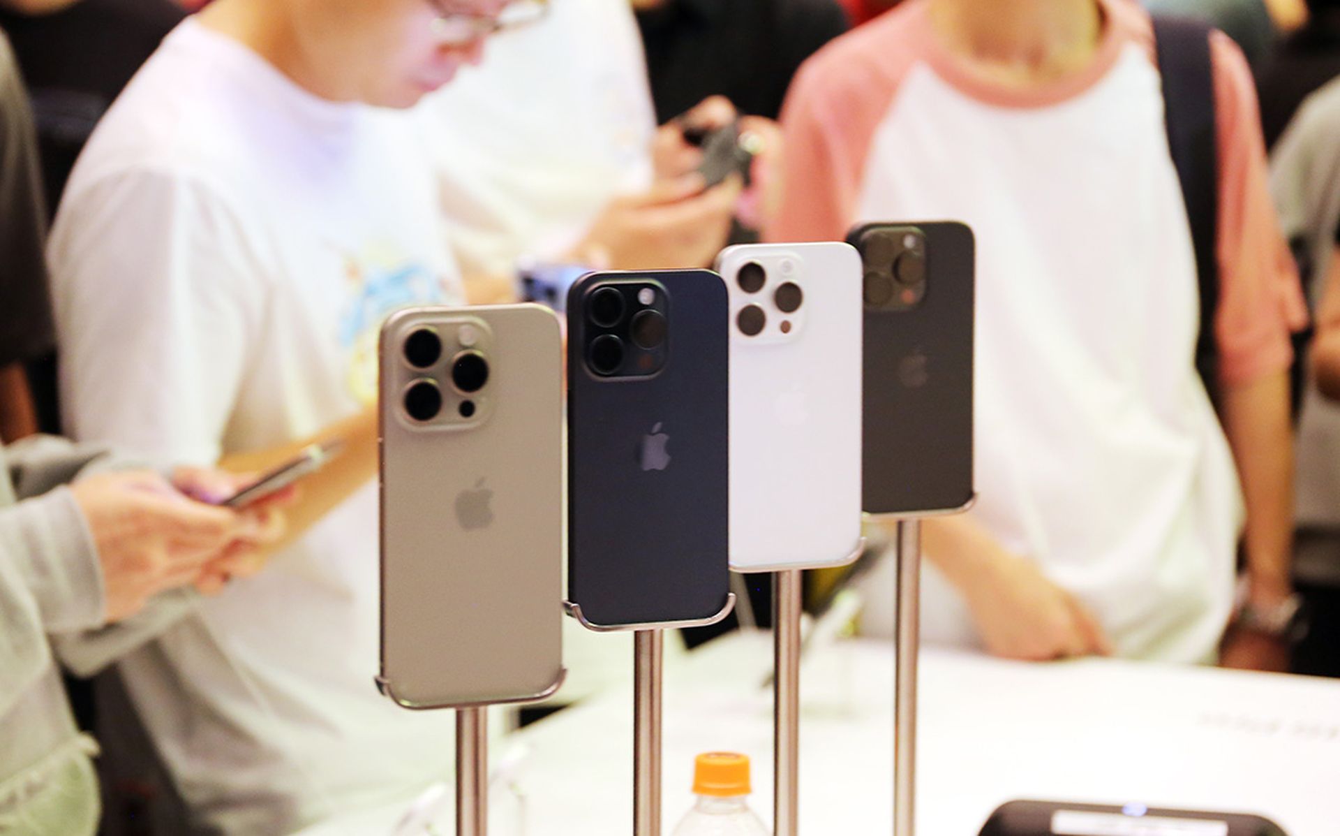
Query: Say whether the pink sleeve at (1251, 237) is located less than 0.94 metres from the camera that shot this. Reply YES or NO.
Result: NO.
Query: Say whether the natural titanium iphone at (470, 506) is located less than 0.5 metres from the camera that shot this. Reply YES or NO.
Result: NO.
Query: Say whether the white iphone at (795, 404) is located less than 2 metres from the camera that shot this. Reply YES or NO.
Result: YES.
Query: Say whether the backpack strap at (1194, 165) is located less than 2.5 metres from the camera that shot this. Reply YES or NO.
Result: YES.
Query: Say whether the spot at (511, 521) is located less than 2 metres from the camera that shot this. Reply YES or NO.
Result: YES.
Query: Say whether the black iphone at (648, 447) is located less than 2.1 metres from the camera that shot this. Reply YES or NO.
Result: YES.
